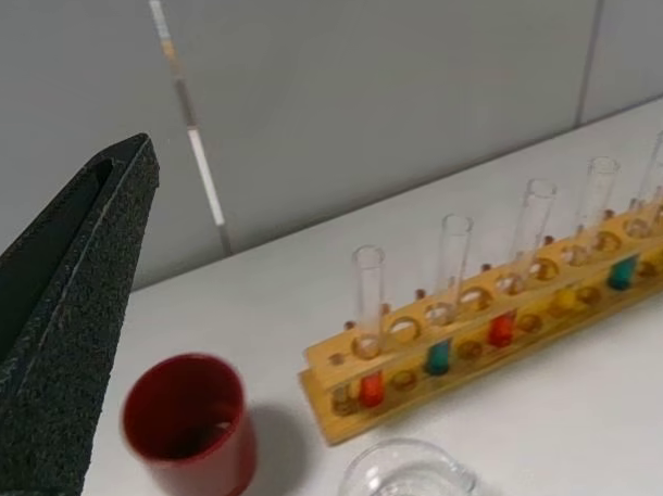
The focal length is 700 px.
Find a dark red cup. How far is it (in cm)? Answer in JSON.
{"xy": [187, 424], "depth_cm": 52.1}
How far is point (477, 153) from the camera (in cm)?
73.7
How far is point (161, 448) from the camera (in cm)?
49.8
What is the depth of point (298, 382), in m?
0.572
